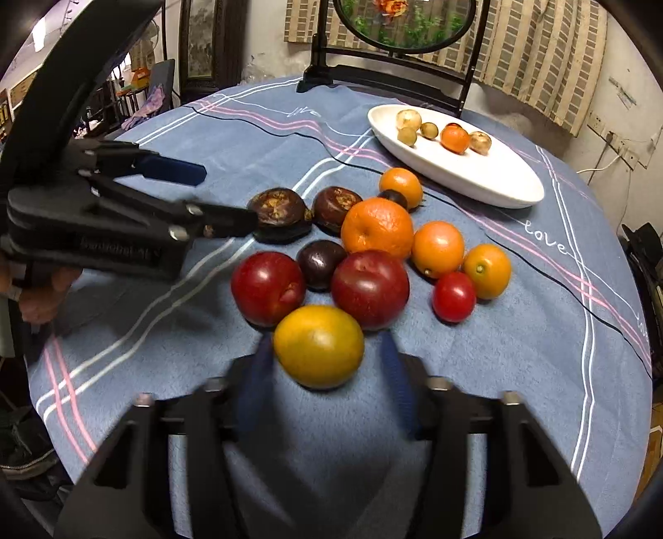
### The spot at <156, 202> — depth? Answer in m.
approx. 0.081 m

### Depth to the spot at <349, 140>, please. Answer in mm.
approx. 287 mm

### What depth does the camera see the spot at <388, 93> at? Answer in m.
approx. 0.486 m

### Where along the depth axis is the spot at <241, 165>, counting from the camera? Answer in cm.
approx. 23.5 cm

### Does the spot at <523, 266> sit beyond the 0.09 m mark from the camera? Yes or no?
yes

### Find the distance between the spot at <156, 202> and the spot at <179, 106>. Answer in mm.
approx. 2283 mm

